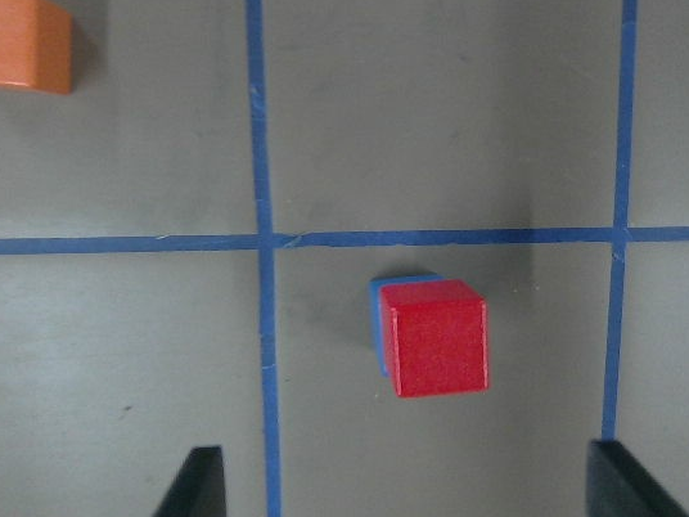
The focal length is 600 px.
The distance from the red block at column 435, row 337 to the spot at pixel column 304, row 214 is 0.13 m.
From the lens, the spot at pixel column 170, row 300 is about 0.39 m away.
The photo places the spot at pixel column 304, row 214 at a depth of 0.38 m.
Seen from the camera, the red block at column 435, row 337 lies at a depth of 0.30 m.
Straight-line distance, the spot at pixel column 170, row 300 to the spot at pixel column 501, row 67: 0.26 m.
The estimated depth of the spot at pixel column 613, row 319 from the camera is 0.41 m.
